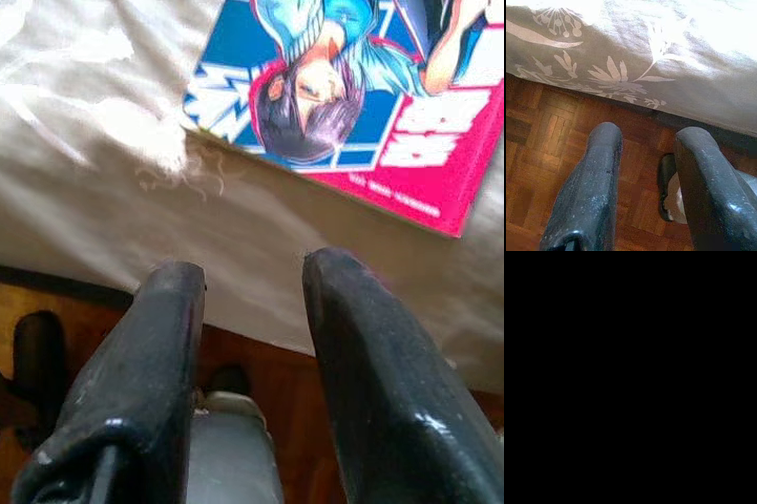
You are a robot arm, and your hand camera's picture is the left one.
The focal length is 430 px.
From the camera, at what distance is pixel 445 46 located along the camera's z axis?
0.197 metres

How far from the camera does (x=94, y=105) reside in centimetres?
19.6

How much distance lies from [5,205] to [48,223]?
0.023 m

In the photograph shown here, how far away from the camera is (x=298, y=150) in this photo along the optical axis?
198 millimetres

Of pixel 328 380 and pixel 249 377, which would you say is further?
pixel 249 377

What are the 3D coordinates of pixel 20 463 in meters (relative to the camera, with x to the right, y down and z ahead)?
(-0.376, 0.343, 0.669)

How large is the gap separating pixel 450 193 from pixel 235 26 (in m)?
0.127

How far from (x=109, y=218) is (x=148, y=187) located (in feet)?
0.097

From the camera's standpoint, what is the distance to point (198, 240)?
225 mm

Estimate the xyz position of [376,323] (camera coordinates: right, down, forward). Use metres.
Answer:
(0.019, 0.011, 0.067)

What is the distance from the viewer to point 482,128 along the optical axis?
197mm

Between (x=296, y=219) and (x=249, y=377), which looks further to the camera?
(x=249, y=377)

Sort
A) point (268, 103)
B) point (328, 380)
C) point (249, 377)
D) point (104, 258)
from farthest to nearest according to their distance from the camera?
point (249, 377)
point (104, 258)
point (268, 103)
point (328, 380)

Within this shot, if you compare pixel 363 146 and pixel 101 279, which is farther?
pixel 101 279

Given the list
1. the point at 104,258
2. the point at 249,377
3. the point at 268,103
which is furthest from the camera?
the point at 249,377

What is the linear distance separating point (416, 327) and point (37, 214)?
209mm

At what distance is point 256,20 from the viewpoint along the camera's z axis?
19.6 cm

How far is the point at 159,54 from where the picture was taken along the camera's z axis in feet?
0.645

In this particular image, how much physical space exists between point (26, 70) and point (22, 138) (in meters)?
0.032

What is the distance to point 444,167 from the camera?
0.651ft

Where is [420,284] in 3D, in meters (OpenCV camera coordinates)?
(0.089, 0.017, 0.226)

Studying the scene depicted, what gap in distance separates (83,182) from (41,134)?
0.029 meters

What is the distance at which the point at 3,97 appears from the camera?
19.5 cm
